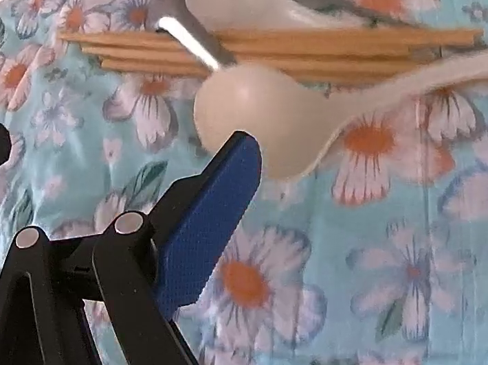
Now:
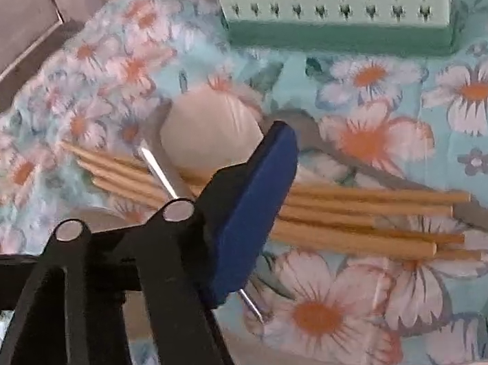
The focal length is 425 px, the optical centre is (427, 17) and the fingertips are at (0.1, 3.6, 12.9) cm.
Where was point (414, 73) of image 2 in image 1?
out of view
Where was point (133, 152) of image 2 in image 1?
[146, 29]
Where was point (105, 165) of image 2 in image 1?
[117, 44]
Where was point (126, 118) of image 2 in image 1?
[129, 3]
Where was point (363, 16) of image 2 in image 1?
out of view
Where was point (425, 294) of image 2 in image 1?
[459, 111]
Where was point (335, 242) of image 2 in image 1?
[375, 72]
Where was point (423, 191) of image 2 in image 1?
[441, 30]
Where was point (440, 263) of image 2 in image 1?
[466, 88]
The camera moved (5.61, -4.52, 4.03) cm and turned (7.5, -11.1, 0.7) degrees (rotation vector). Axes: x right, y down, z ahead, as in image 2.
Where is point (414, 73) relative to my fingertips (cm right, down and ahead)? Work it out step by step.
In image 1: out of view, so can't triangulate
Depth ≈ 27.1 cm
Right of the camera = (x - centre x) * depth / focal length = (414 - 427) * 27.1 / 425 = -0.8 cm
Down from the camera = (y - centre y) * depth / focal length = (73 - 17) * 27.1 / 425 = 3.6 cm
Offset = (right, down, depth) - fingertips = (-0.8, 3.6, 27.1) - (0.1, 3.6, 12.9) = (-0.9, 0.0, 14.2) cm
Would the fingertips close on that exact spot? no
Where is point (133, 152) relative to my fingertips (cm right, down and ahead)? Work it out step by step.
In image 1: (146, 29)
Lens distortion: too large to triangulate
Depth ≈ 21.6 cm
Right of the camera ≈ -19.2 cm
Down from the camera ≈ 8.8 cm
Offset = (right, down, depth) - fingertips = (-19.2, 8.8, 21.6) - (0.1, 3.6, 12.9) = (-19.3, 5.2, 8.7) cm
Would the fingertips close on that exact spot? no
